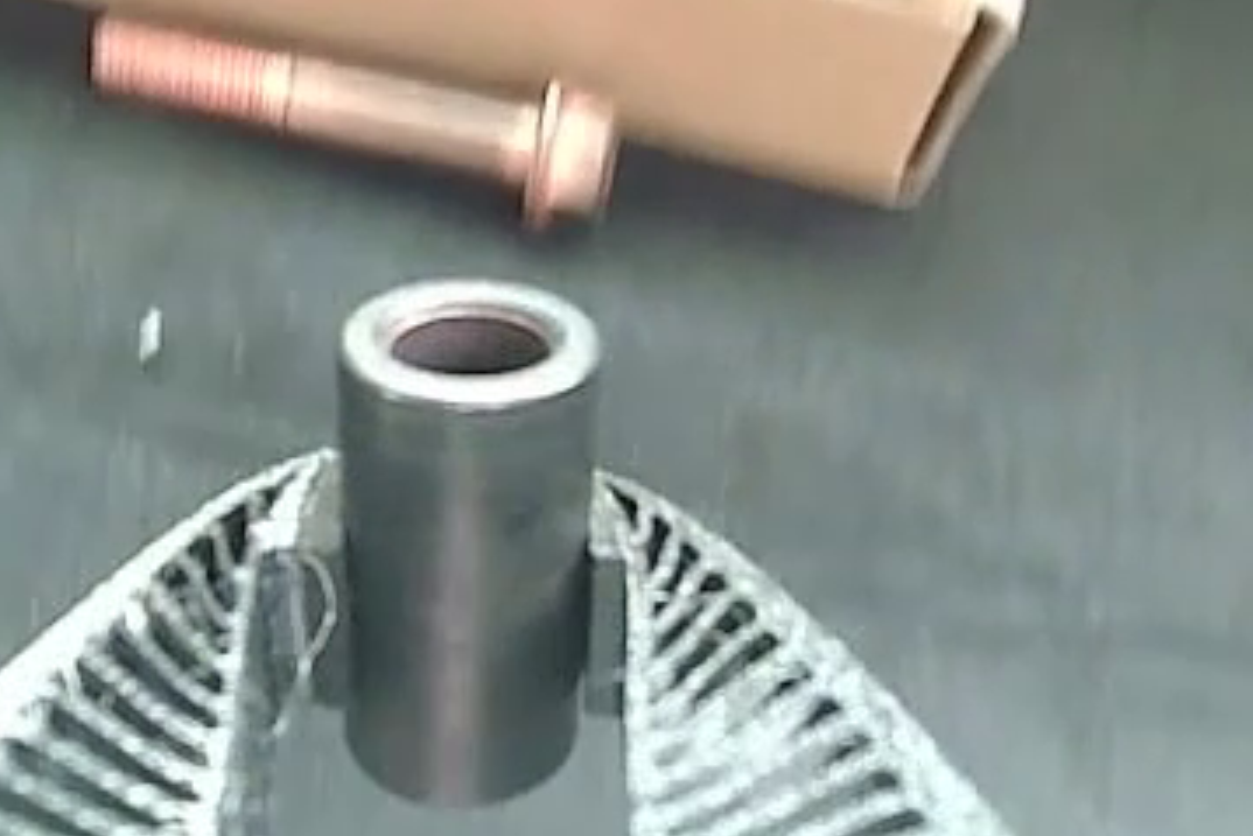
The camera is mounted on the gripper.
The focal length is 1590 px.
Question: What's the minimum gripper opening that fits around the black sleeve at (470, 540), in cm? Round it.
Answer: That'd be about 2 cm.

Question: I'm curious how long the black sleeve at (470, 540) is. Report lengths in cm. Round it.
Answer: Roughly 4 cm.

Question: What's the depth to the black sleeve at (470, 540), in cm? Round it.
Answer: Estimated at 11 cm.

